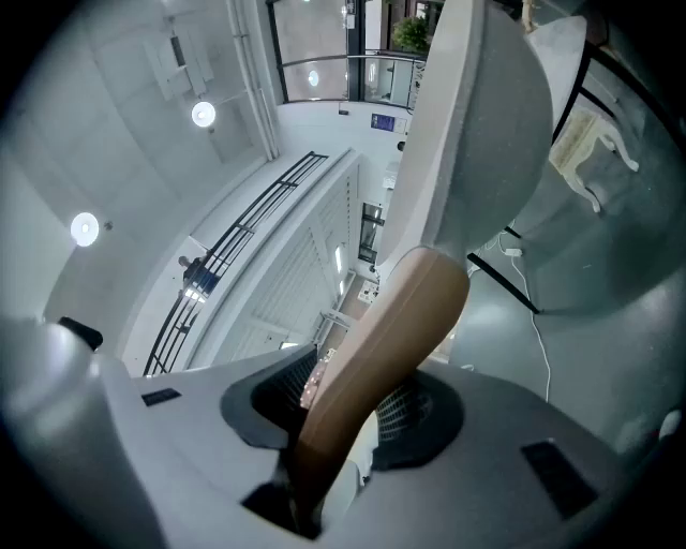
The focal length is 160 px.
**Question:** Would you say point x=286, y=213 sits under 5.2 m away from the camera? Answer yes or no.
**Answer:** yes

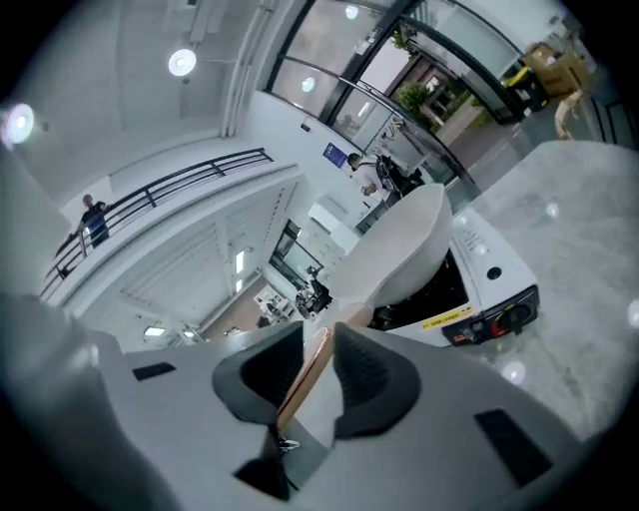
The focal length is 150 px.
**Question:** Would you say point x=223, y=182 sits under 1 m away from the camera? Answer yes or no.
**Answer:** no

